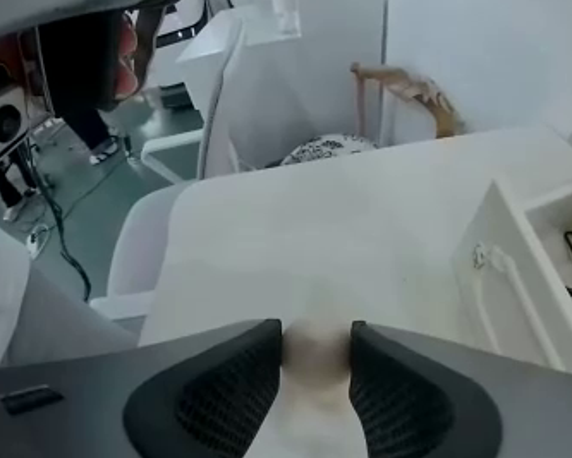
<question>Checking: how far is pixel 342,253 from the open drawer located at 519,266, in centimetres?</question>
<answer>about 11.2 cm</answer>
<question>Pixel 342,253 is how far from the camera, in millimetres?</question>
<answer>about 180 mm</answer>
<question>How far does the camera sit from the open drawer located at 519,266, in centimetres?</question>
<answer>about 8.4 cm</answer>
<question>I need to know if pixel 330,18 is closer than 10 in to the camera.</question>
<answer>no</answer>
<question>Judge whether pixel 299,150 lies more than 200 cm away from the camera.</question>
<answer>no</answer>
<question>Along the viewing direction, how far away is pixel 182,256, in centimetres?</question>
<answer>about 20.3 cm</answer>
